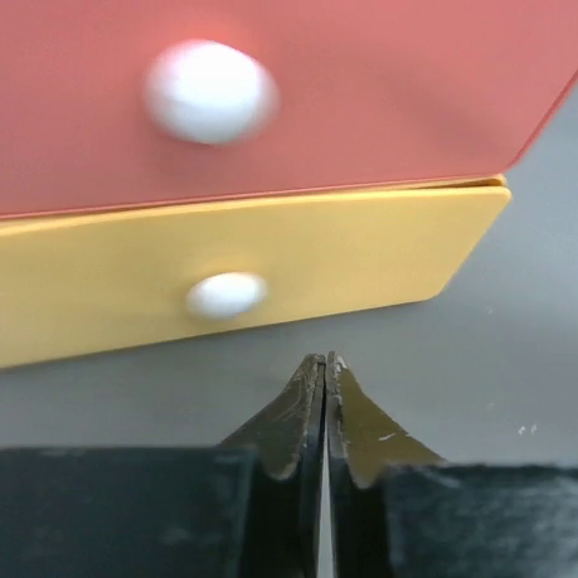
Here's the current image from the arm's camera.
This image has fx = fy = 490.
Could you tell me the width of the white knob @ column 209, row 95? Around 3 centimeters, I'd say.
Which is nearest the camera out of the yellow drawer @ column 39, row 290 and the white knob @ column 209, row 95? The white knob is in front.
